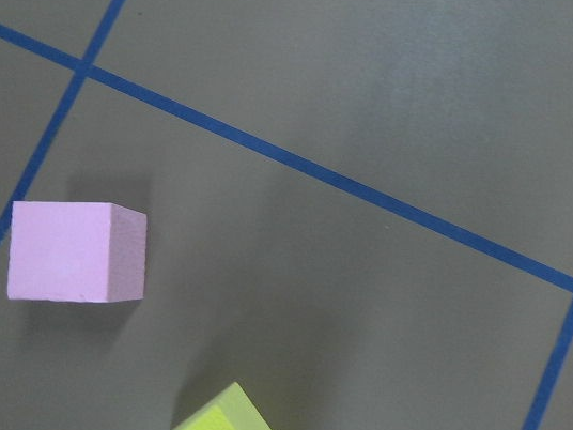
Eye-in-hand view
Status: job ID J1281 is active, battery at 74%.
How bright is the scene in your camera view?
The scene is fairly dim, with soft shadows on the grey surface.
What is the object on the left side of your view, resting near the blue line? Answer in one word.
Block
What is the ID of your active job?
Job J1281
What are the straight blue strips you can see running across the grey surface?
They are blue lines marked on the grey surface, and they look like tape.
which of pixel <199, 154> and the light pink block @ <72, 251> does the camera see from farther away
pixel <199, 154>
